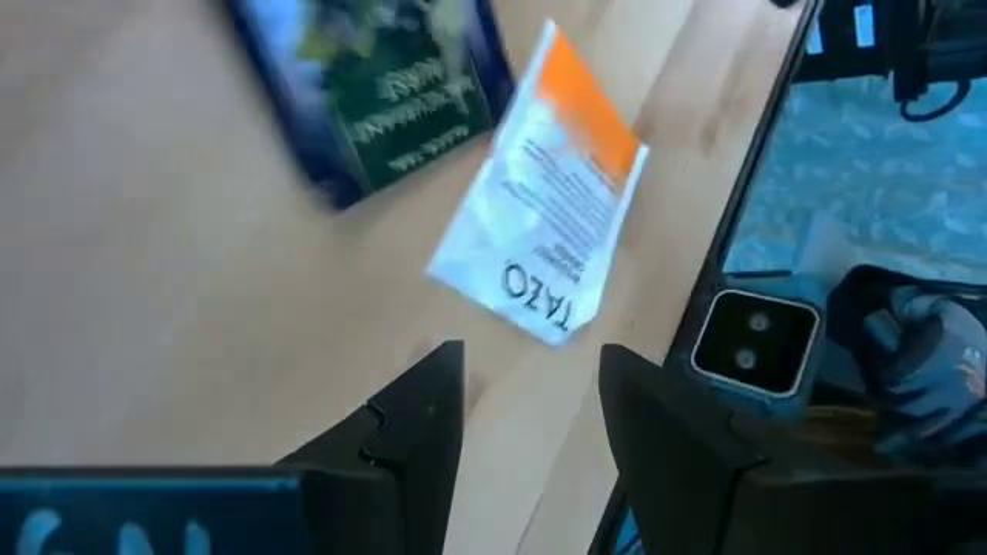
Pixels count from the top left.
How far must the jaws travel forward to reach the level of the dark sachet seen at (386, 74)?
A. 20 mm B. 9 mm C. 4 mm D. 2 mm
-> A
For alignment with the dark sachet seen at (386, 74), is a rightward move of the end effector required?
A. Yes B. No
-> B
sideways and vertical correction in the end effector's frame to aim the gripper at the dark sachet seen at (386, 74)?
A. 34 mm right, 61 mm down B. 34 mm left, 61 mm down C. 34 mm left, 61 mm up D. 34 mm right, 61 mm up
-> C
